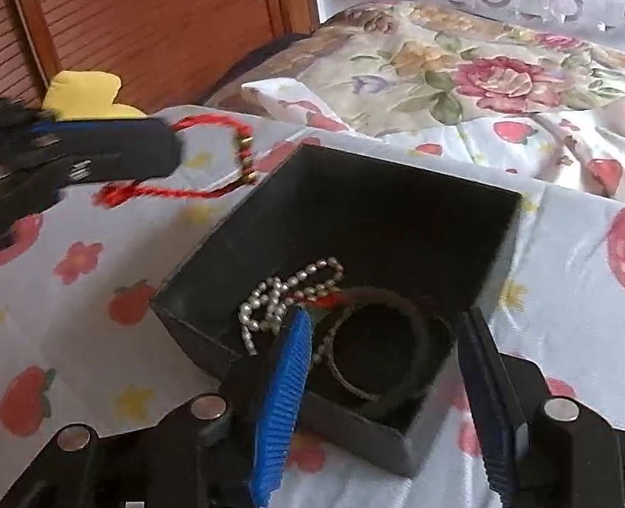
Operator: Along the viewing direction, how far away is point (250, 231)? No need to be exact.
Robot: 239 mm.
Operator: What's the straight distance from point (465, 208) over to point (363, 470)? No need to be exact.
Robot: 131 mm.
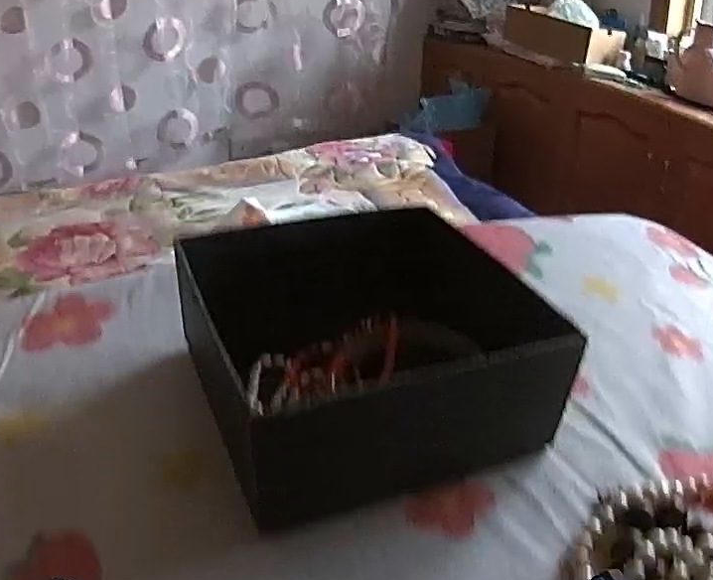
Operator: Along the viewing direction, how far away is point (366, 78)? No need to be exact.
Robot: 2156 mm.
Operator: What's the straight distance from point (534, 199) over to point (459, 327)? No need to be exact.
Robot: 1690 mm.
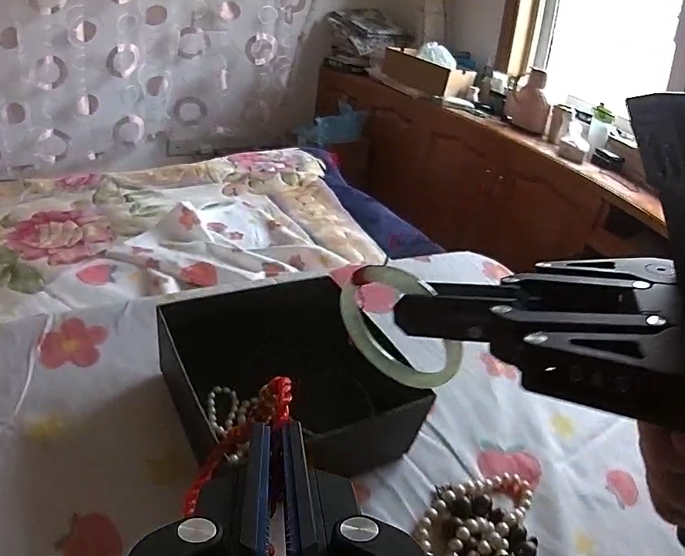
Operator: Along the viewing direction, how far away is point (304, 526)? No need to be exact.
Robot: 78 mm.
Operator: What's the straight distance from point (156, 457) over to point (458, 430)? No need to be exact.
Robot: 202 mm.
